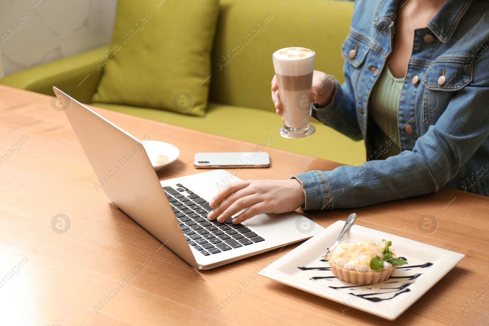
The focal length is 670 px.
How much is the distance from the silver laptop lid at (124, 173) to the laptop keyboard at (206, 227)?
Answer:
14.5 cm.
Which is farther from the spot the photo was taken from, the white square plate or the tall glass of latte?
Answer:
The tall glass of latte.
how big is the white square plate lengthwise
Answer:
23.2 cm.
